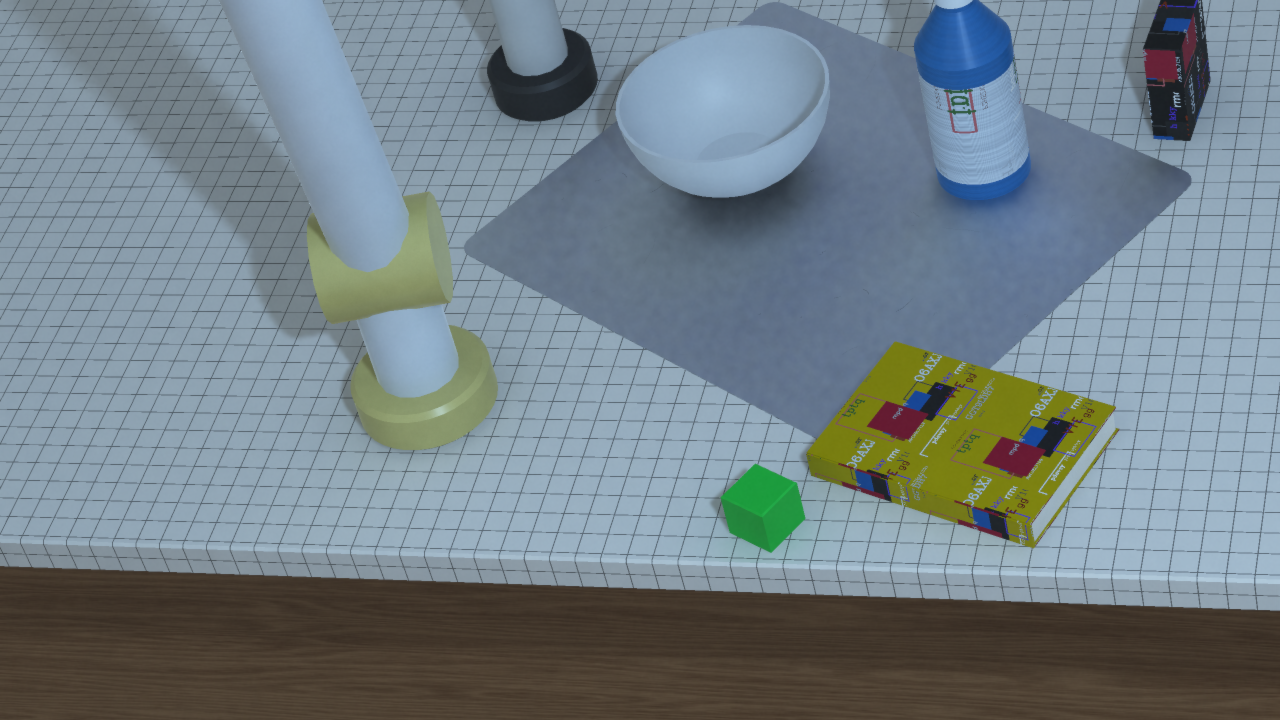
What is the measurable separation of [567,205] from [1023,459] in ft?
1.592

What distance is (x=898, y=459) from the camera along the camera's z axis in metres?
2.171

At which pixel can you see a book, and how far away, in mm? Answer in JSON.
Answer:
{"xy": [963, 443], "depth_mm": 2169}

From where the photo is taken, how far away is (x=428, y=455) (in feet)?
7.550

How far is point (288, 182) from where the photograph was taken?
256.7cm

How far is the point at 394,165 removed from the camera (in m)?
2.556

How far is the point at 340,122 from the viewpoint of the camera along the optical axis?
6.859ft

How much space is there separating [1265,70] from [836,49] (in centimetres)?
33.7

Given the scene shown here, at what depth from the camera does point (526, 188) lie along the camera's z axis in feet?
8.205

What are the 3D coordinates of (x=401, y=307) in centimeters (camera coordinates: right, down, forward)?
(-16.4, -3.6, 223.5)

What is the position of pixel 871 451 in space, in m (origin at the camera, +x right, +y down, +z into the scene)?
(0.155, 0.061, 2.181)

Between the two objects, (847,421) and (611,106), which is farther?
(611,106)

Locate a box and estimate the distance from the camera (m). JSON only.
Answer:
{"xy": [1176, 68], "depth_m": 2.339}

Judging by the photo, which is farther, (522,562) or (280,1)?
(522,562)

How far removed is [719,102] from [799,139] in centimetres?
13.7

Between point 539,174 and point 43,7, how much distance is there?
56.3cm

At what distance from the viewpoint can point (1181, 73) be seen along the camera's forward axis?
2341 mm

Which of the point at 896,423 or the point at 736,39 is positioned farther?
the point at 736,39

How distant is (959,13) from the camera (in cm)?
229.4
